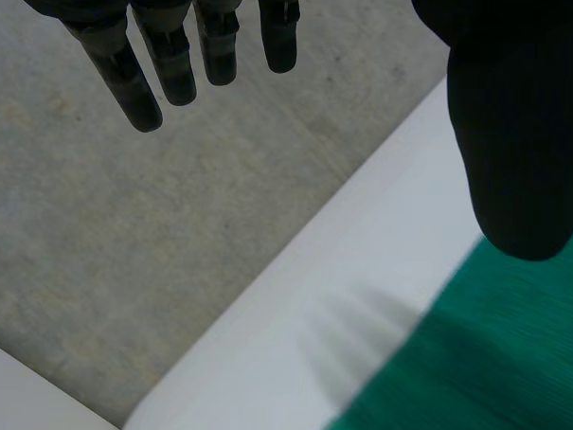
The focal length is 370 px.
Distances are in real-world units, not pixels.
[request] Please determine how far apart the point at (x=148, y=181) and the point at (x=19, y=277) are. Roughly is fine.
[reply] roughly 235 mm
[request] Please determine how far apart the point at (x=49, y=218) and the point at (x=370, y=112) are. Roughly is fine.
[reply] roughly 559 mm
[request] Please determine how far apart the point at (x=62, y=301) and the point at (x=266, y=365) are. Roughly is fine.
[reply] roughly 372 mm
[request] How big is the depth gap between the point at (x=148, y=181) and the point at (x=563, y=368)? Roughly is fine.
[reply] By about 409 mm.
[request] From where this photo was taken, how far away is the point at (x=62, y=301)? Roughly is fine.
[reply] Maybe 576 mm.
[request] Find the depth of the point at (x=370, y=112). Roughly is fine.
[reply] Close to 679 mm.
